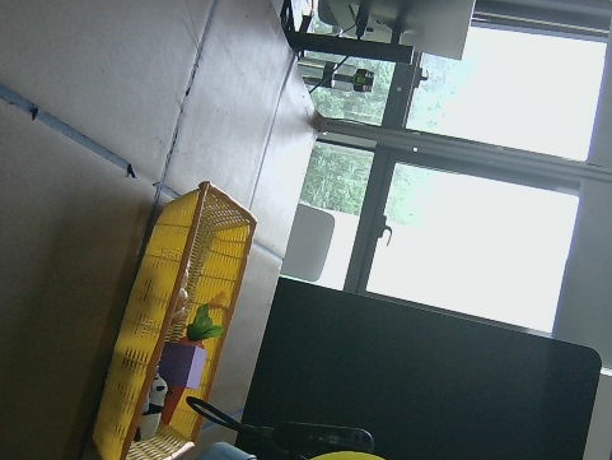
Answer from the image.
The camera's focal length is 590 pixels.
(1) From where this photo was taken, how far away is point [83, 9] in cm?
Solution: Around 61.1 cm.
(2) Which has more distance from the camera: point [14, 449] or point [148, 105]?
Solution: Point [148, 105].
(3) From this vantage point, how far off is point [12, 15] in cm?
Solution: Around 51.6 cm.
(4) What's the length of the vector from point [83, 9] to point [162, 181] in cm?
Solution: Around 30.6 cm.
(5) From this vantage point, how far off is point [159, 68] in cm?
Solution: Around 79.7 cm.
